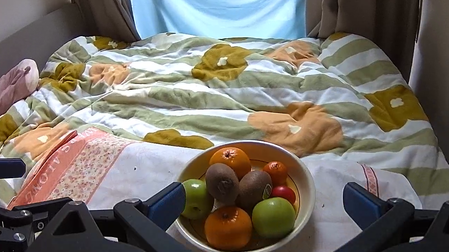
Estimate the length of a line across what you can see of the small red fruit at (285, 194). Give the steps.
Real size ≈ 3.2 cm
Opposite edges: (273, 189), (295, 198)
Size in pixels = √((295 − 273)² + (198 − 189)²) = 24 px
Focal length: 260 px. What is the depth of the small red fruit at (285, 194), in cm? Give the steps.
Depth = focal length × real size ÷ size in pixels = 260 × 3.2 ÷ 24 = 34.7 cm
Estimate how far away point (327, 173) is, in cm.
39.7
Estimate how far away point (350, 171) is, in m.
0.394
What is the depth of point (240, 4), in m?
1.420
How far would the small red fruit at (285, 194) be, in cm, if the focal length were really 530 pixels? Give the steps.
Depth = focal length × real size ÷ size in pixels = 530 × 3.2 ÷ 24 = 70.7 cm
